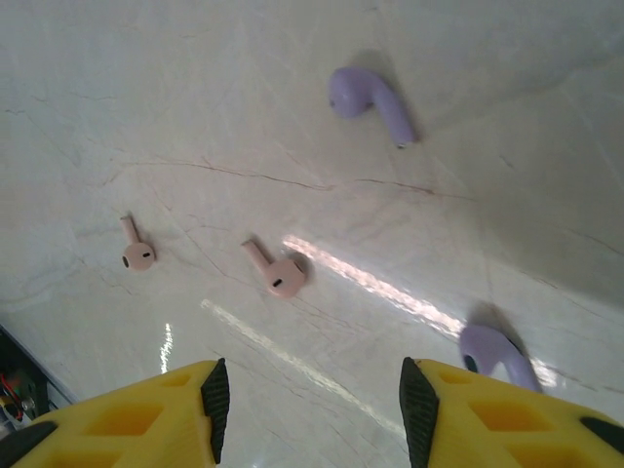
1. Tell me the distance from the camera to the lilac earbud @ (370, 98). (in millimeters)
Around 118 mm.
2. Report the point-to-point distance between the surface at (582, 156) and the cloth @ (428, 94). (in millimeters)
Not in view.
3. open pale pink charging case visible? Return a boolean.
False
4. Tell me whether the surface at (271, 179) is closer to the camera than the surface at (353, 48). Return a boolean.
False
